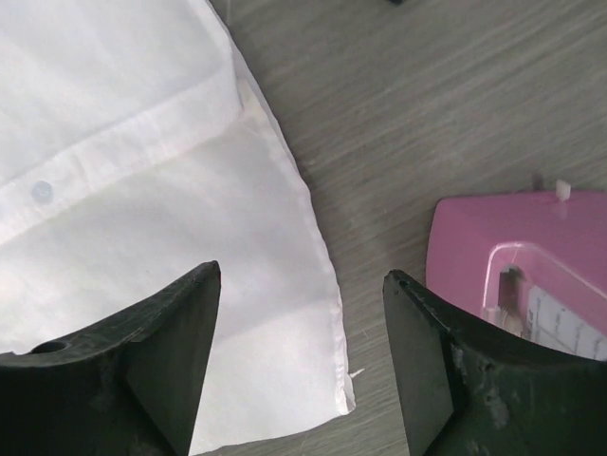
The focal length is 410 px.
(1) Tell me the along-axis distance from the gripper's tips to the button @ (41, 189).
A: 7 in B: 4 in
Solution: B
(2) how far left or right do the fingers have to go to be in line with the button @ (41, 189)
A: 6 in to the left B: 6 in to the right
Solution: A
